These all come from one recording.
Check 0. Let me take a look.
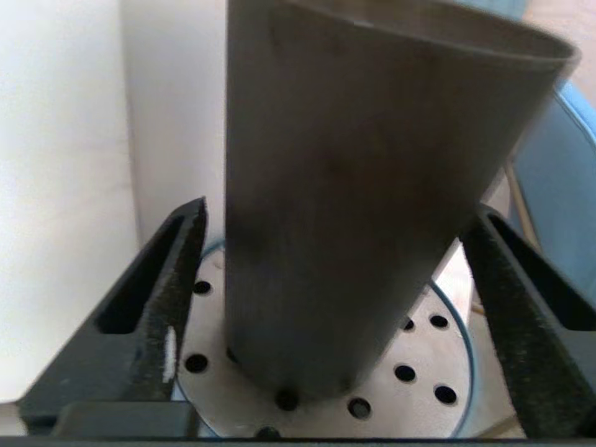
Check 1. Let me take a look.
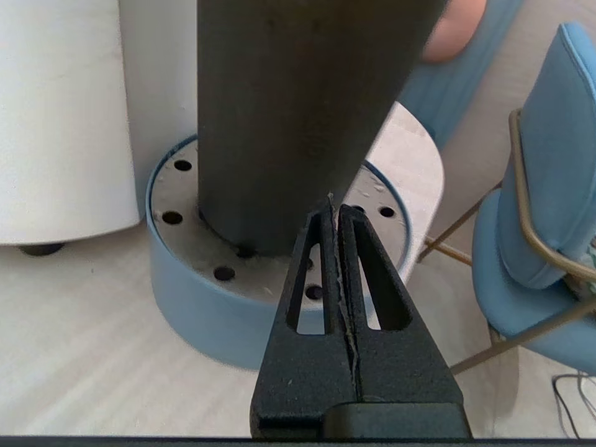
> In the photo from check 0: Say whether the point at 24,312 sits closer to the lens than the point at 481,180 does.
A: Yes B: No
B
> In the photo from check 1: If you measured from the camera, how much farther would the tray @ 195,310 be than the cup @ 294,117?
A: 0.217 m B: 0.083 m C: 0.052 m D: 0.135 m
C
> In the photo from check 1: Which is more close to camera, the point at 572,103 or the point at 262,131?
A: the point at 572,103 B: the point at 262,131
B
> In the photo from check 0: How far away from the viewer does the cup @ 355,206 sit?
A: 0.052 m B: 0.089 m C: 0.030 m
B
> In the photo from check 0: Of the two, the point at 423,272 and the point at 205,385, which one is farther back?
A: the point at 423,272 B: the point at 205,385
B
